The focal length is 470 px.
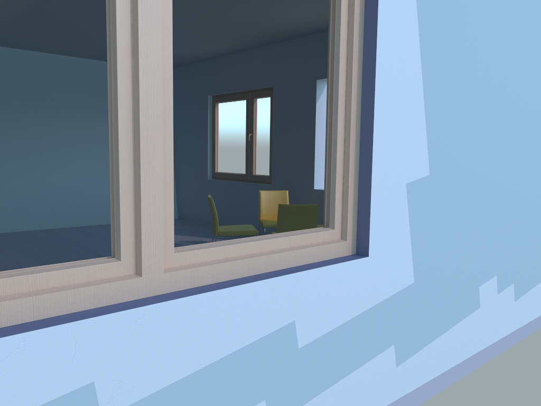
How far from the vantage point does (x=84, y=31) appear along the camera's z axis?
17.8ft

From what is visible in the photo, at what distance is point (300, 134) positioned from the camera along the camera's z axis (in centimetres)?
566

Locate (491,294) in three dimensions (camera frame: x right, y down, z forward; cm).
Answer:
(131, 54, 277)

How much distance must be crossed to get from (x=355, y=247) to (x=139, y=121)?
108 cm

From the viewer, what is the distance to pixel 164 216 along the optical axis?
1396 mm

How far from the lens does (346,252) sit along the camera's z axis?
1941 mm

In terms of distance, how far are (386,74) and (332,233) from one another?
68 centimetres

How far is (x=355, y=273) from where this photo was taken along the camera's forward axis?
1.89 meters

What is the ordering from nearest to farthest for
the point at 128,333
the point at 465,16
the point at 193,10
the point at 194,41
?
the point at 128,333 < the point at 465,16 < the point at 193,10 < the point at 194,41

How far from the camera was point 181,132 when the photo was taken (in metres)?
7.72

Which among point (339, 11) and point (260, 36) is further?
point (260, 36)

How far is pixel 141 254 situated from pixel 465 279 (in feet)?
6.15

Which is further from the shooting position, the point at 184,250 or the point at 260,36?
the point at 260,36

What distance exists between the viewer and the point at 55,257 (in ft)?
16.2

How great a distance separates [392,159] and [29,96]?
6.10m

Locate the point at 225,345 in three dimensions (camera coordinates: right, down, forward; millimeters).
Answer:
(-142, 449, 1477)

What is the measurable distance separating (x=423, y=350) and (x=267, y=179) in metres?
4.16

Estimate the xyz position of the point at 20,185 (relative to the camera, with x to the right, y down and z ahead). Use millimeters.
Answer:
(-3433, -243, 6430)

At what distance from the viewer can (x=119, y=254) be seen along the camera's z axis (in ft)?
4.33

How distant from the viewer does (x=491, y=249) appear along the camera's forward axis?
2.71 metres

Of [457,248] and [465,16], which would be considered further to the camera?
[457,248]

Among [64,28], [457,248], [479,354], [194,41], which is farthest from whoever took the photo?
[194,41]

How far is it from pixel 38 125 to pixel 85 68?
3.73 feet
